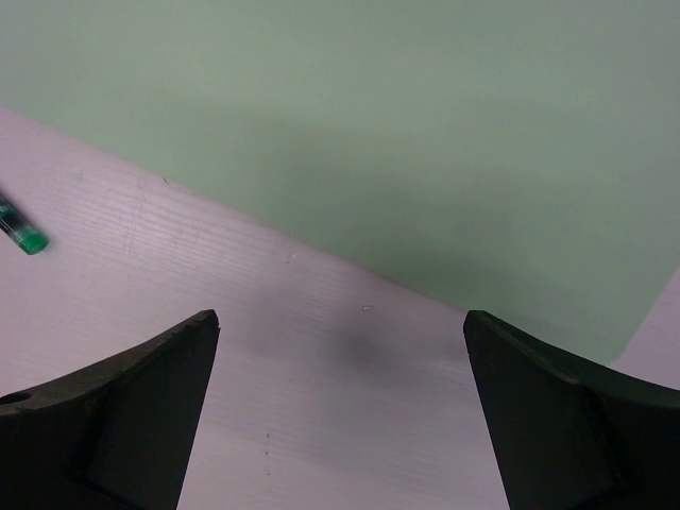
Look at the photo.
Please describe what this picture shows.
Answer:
Two dark gripper fingers are positioned above a pale, wood-grained surface partly covered by a flat, light green sheet or board, with the green end of a small object visible at the left edge.
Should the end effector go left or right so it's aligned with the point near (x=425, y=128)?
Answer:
right
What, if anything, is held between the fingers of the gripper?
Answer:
Nothing
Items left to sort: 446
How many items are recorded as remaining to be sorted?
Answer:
446 items
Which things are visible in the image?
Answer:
Gripper fingers, green sheet or board, pale surface, green-ended object
